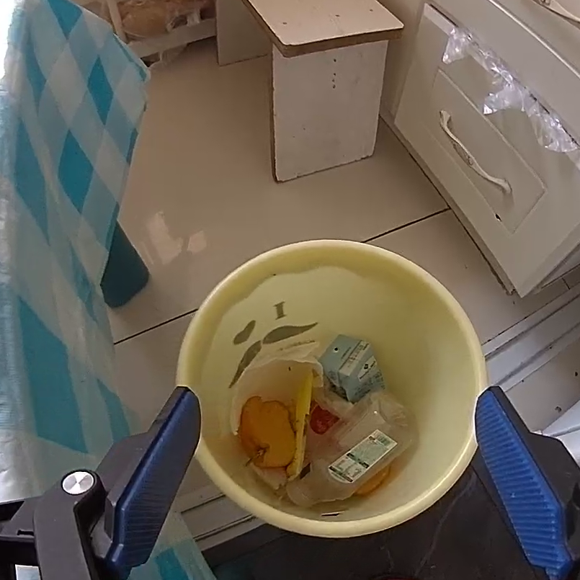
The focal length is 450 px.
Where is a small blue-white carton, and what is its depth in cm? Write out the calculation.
Position in the image: (354, 368)
Edge pixels: (336, 337), (365, 395)
Apparent size = √((365 - 336)² + (395 - 337)²) = 65 px
Real size ≈ 6.6 cm
Distance = focal length · real size / apparent size = 450 · 6.6 / 65 = 45.7 cm
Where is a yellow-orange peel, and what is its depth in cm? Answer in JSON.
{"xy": [270, 422], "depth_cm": 44.9}
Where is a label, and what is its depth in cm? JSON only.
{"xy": [364, 451], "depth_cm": 40.3}
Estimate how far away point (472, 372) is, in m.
0.302
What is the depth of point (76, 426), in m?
0.165
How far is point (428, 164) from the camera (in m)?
0.613
